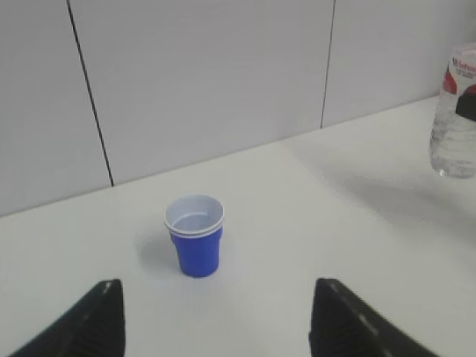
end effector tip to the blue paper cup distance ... 29 centimetres
